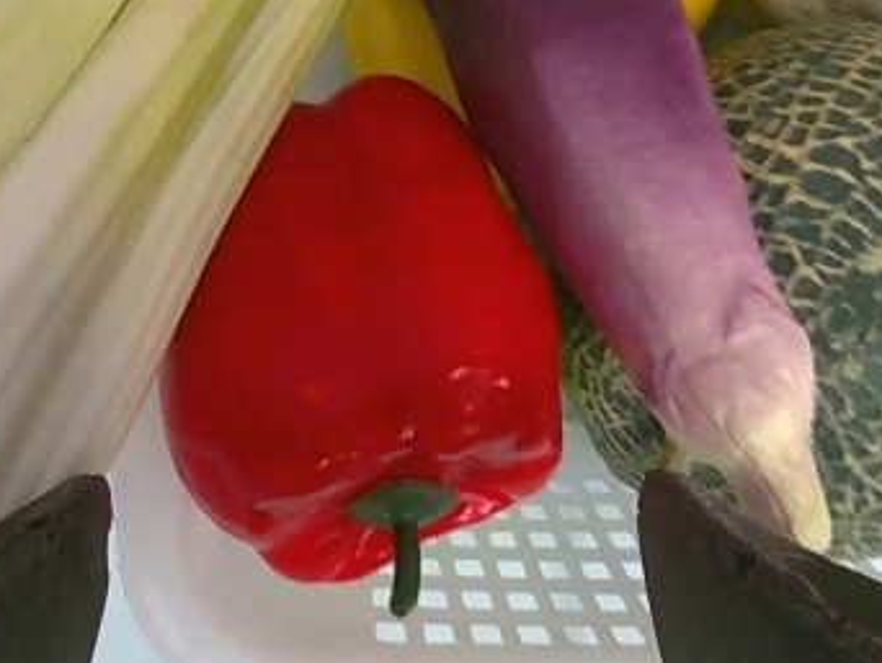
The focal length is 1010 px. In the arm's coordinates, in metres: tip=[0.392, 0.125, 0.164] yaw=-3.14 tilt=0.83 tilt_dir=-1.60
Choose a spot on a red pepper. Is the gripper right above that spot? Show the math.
Red pepper: pixel (362, 375)
Where the gripper would land: (371, 483)
Gap right in the picture: about -0.002 m
Gap up in the picture: about 0.017 m
Picture right, in the arm's axes = (cos(yaw), sin(yaw)) = (cos(-3.14), sin(-3.14)) = (-1.000, -0.002)
Picture up, in the arm's axes = (-sin(yaw), cos(yaw)) = (0.002, -1.000)
Move = gap right * picture right + gap up * picture up = -0.002 * (-1.000, -0.002) + 0.017 * (0.002, -1.000) = (0.002, -0.017) m
New position = tip + move = (0.392, 0.125) + (0.002, -0.017) = (0.394, 0.108) m
Distance to move = sqrt(0.002^2 + (-0.017)^2) = 0.017 m
Lined up (within 0.02 m)? 0.017 < 0.02, so yes
